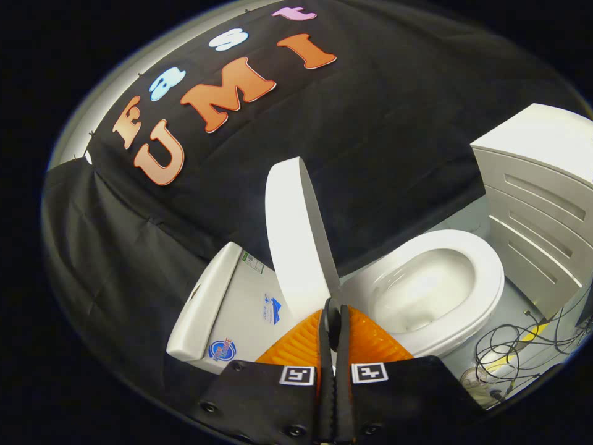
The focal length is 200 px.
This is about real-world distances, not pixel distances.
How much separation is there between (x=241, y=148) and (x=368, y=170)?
23.50 inches

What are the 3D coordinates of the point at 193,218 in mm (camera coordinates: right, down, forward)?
(-602, -32, 1063)

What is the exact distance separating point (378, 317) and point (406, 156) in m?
0.82

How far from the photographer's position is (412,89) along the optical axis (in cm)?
64.0

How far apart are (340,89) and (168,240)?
1218 mm

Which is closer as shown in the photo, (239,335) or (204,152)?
(239,335)

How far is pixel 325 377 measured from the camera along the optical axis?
6.0 centimetres

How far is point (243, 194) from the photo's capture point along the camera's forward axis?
96.7 centimetres

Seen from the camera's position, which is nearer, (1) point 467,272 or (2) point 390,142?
(1) point 467,272

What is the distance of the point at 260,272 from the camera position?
1.667 ft

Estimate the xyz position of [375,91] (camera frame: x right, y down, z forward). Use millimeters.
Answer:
(316, -687, 677)

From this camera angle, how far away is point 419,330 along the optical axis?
0.855 ft

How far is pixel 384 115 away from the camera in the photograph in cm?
73.1

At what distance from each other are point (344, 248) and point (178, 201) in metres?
1.00

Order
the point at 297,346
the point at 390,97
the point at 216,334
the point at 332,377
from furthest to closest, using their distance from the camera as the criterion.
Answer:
the point at 390,97 > the point at 216,334 > the point at 297,346 > the point at 332,377

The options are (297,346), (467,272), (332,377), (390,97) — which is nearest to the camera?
(332,377)

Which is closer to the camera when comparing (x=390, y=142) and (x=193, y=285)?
(x=390, y=142)

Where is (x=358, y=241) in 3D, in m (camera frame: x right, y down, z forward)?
(0.348, 0.126, 1.100)

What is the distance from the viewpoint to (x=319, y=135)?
0.80m

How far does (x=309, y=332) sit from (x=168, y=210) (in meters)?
1.24

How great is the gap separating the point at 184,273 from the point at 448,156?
1591 millimetres

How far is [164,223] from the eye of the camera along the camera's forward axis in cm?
100.5

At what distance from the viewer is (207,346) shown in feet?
0.76
